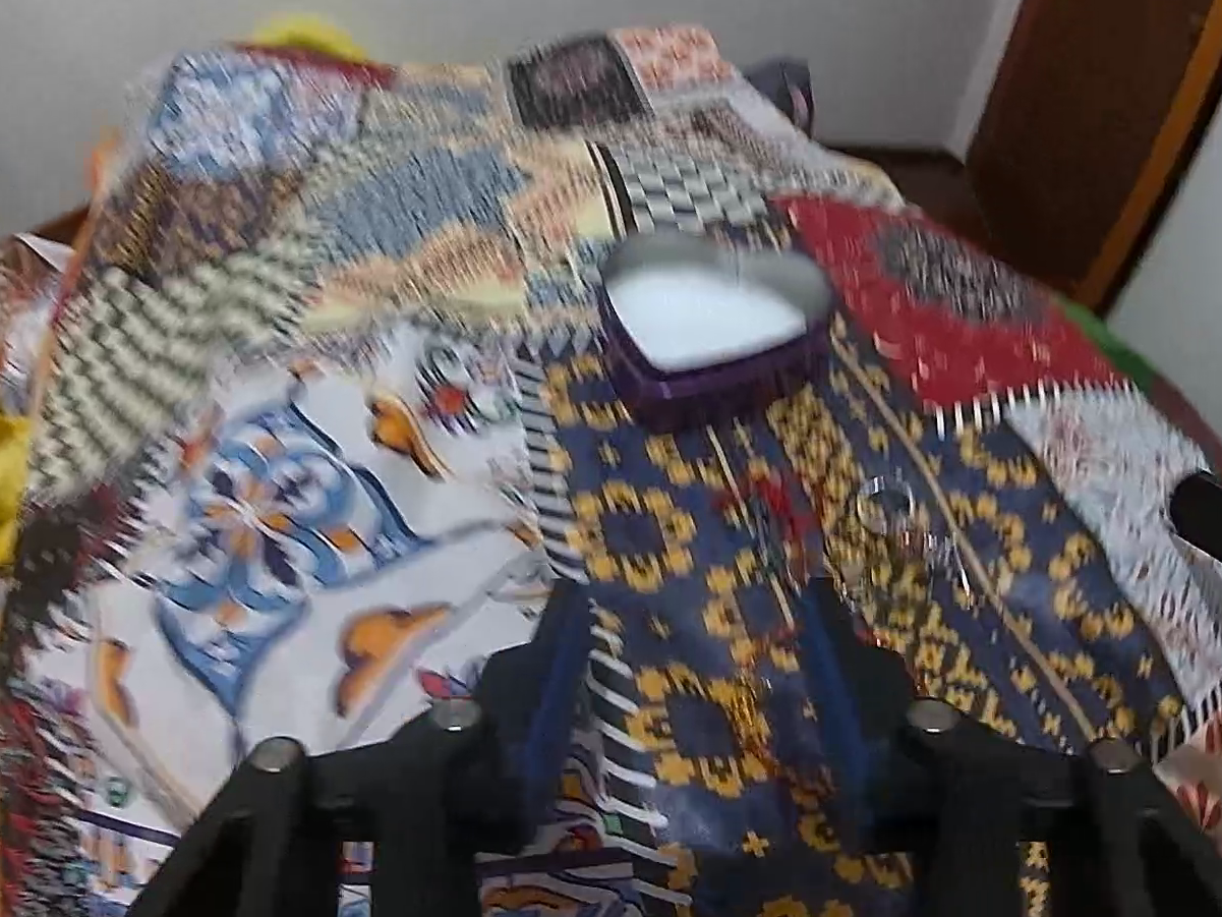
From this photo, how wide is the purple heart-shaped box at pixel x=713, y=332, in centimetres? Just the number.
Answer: 9.0
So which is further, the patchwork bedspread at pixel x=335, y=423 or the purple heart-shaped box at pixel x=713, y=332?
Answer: purple heart-shaped box
